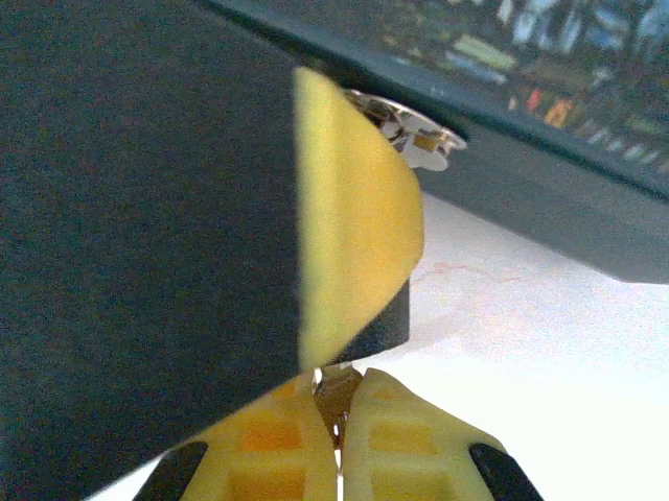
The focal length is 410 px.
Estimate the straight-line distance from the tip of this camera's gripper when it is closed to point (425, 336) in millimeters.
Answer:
60

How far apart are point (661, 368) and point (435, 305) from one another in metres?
0.084

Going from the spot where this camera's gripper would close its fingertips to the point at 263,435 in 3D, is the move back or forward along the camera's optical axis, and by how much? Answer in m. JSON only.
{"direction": "back", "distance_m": 0.023}

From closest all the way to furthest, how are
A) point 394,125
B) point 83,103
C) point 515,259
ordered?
point 83,103, point 394,125, point 515,259

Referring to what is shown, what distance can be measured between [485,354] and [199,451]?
4.41 inches

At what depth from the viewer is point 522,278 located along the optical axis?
14.3 centimetres

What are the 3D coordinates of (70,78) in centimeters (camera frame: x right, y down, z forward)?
(-2.1, -1.4, 3.3)

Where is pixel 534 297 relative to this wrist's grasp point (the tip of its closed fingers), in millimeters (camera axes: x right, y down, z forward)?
(70, -17, 50)

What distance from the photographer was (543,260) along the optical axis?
14.3 centimetres

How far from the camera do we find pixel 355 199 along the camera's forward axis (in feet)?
0.159

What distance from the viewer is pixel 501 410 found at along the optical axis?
0.478 feet

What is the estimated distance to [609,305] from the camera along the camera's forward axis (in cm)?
14.4

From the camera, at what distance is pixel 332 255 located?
4.6cm

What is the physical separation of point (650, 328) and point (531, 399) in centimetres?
4.9

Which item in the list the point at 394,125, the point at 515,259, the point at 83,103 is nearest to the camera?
the point at 83,103

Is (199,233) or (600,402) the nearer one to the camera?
(199,233)

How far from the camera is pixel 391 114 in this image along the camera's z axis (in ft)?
0.213

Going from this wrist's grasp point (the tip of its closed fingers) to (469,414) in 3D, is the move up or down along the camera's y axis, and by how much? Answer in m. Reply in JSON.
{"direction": "down", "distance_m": 0.025}

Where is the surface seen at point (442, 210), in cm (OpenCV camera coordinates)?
(3.8, -1.4, 14.3)

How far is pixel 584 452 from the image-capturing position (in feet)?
0.479

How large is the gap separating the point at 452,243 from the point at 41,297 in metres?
0.128

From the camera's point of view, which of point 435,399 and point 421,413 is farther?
point 435,399

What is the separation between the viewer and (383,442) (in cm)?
7.1

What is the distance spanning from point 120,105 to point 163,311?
0.060 ft

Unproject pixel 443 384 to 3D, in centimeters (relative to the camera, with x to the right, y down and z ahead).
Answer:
(3.9, 4.8, 14.5)

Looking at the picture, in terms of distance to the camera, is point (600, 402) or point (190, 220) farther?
point (600, 402)

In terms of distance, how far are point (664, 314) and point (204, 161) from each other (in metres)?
0.170
